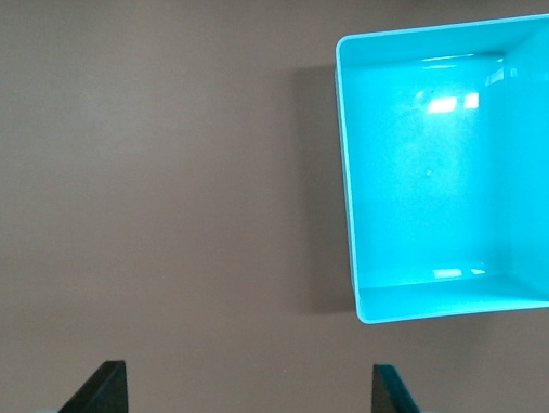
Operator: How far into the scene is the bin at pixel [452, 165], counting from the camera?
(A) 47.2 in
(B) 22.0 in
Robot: B
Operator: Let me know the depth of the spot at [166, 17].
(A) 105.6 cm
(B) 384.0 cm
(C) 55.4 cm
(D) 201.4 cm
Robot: C
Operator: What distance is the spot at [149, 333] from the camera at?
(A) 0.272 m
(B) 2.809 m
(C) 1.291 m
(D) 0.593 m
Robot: D
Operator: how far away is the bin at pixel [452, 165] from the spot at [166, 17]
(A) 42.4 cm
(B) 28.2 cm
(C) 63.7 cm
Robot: A
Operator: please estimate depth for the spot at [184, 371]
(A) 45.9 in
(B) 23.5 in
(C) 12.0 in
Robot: B
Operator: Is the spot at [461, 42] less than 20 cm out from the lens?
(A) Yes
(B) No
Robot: B
